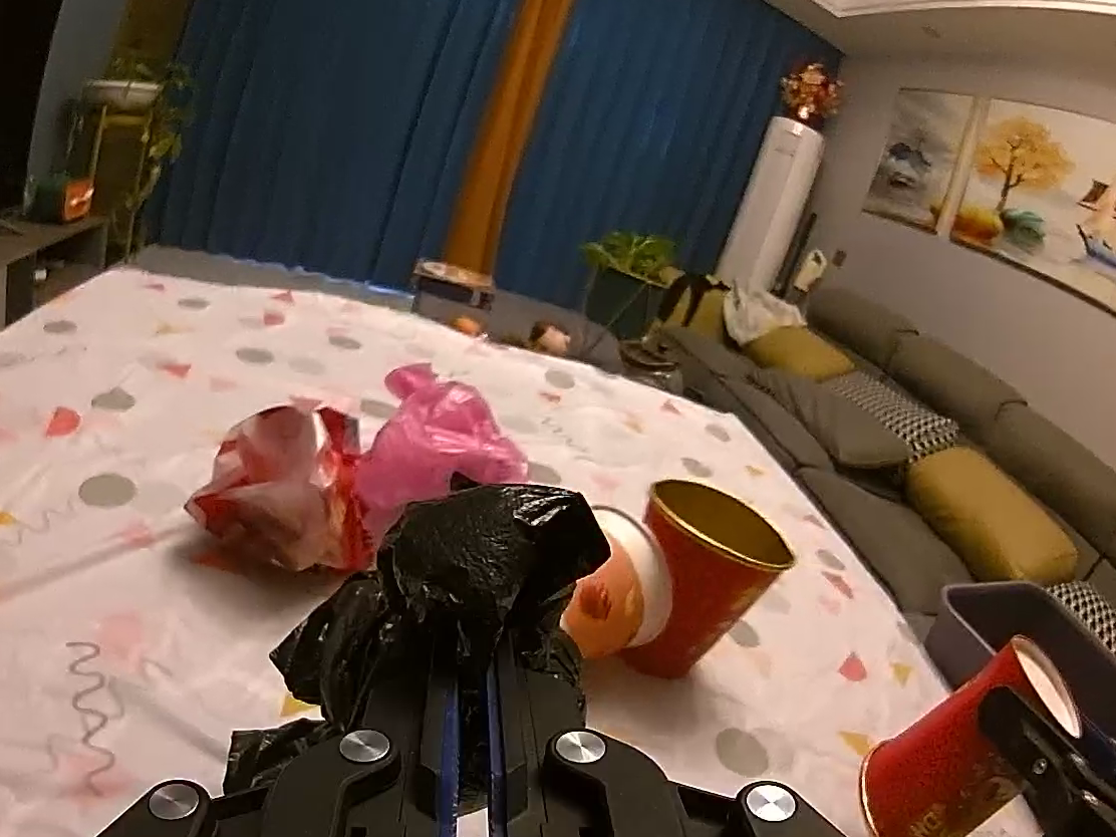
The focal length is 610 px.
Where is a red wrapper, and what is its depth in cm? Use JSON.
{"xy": [281, 503], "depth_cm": 24.2}
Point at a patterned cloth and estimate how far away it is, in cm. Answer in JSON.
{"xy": [928, 431], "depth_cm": 165.0}
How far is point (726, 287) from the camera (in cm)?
270.0
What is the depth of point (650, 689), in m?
0.272
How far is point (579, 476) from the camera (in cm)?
44.3
